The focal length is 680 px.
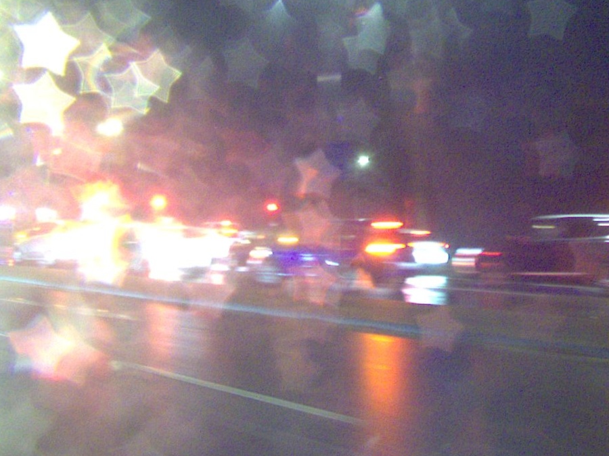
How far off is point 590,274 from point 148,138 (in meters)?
34.1

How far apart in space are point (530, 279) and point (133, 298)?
27.2 feet

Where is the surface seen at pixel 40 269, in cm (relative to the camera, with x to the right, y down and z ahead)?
(-787, 122, 2093)

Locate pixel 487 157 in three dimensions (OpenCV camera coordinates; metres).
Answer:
(16.10, -5.96, 57.97)

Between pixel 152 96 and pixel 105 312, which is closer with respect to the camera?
pixel 105 312

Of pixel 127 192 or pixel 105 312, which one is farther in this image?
pixel 127 192

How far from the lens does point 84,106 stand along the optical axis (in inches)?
1635

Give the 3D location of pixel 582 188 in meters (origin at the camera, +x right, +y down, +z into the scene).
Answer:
(14.73, -2.00, 34.68)

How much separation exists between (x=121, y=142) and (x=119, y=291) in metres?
30.3

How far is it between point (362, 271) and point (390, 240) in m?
0.85

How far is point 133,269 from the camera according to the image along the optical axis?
61.4 ft

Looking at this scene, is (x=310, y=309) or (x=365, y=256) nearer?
(x=310, y=309)

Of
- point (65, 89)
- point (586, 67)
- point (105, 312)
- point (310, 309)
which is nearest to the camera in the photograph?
point (310, 309)

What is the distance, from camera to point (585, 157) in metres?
34.1

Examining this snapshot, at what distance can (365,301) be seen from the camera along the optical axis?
11.2 m

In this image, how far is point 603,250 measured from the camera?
13174 mm

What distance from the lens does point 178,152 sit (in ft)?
142

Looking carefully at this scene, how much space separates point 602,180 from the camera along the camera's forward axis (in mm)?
35785

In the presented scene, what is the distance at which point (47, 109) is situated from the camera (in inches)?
1616

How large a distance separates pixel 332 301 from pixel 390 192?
42.8m

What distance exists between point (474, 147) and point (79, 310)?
70.6 ft

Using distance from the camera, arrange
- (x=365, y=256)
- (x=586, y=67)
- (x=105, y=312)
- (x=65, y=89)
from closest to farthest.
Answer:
(x=105, y=312) → (x=365, y=256) → (x=586, y=67) → (x=65, y=89)

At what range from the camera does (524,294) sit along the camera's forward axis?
13.4m
